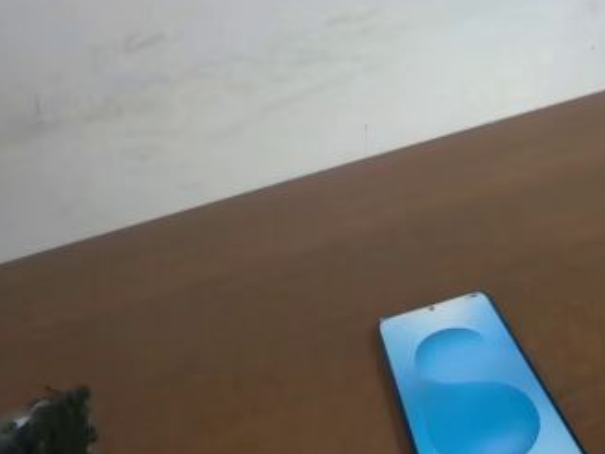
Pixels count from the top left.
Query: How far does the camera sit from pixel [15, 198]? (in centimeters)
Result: 61.2
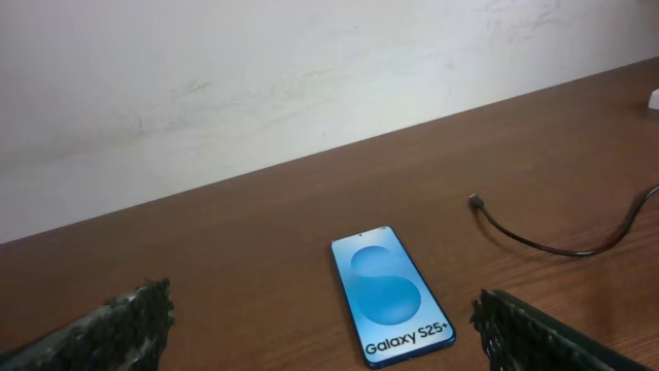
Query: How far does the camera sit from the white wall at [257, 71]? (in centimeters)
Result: 55.3
